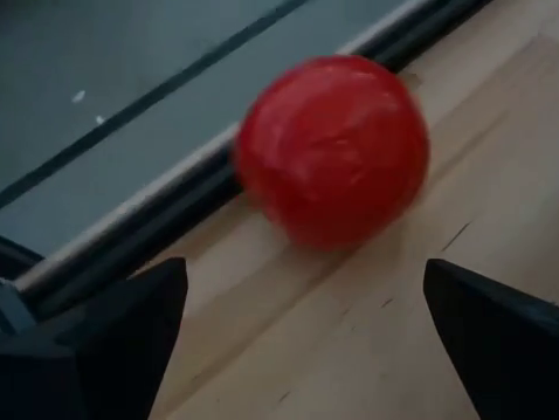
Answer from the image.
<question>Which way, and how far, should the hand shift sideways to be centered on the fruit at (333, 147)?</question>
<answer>Approximately 0.8 cm to the right.</answer>
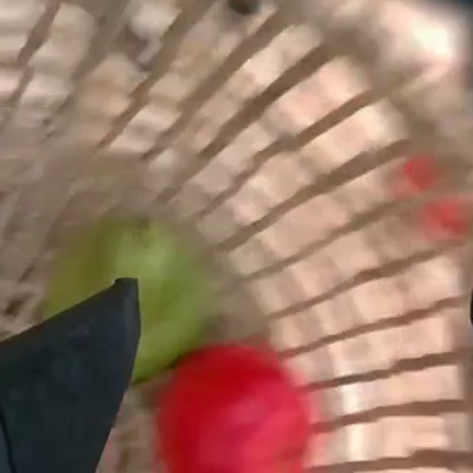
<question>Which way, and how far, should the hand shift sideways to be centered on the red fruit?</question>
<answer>Approximately 2.8 cm to the left.</answer>
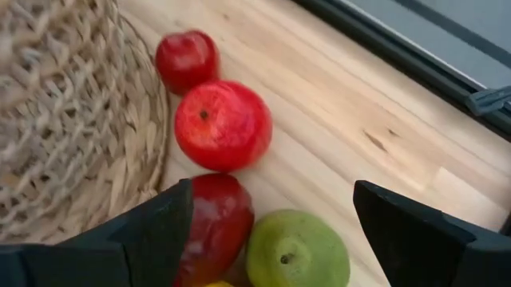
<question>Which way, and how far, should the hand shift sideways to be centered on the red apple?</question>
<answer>Approximately 3.4 cm to the left.</answer>
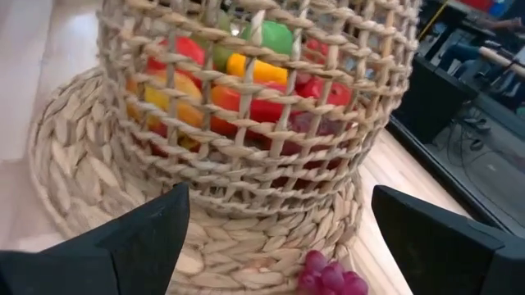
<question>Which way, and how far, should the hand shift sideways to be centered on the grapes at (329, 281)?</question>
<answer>Approximately 4.1 cm to the right.</answer>
